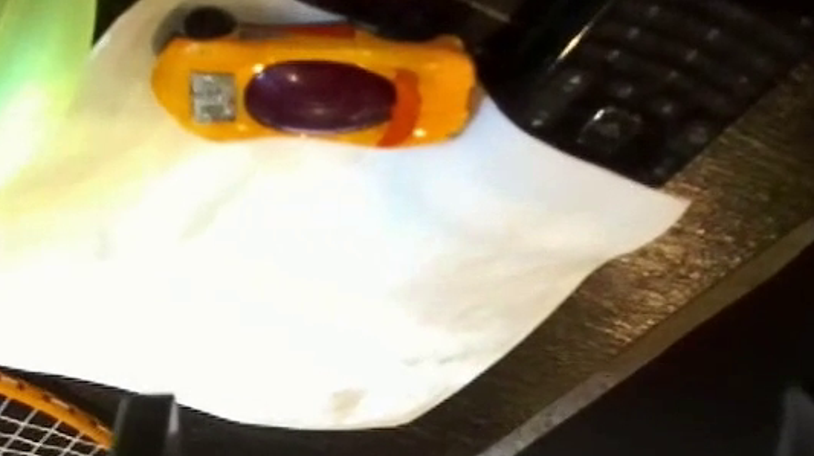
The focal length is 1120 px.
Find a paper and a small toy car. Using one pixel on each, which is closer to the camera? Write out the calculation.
Paper: pixel (295, 279), depth ~ 31.8 cm
Small toy car: pixel (329, 81), depth ~ 25.4 cm
Compare the depths: 25.4 < 31.8
Closer: small toy car
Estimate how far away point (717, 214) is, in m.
0.310
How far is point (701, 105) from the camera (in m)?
0.255
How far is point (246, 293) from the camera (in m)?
0.327
